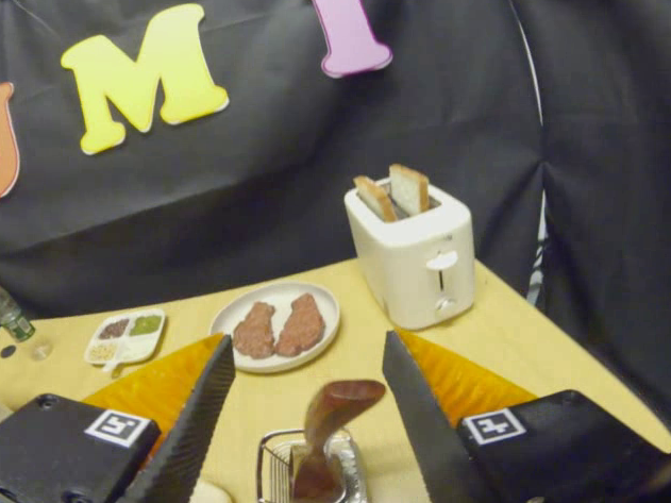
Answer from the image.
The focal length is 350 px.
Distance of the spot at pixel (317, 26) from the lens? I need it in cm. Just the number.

56.3

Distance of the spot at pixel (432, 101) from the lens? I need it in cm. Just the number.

67.5

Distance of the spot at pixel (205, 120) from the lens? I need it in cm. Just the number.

61.5

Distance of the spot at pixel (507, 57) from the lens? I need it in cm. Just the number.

64.2

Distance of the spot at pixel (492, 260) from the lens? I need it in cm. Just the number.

88.1

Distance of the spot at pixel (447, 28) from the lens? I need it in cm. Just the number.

59.9

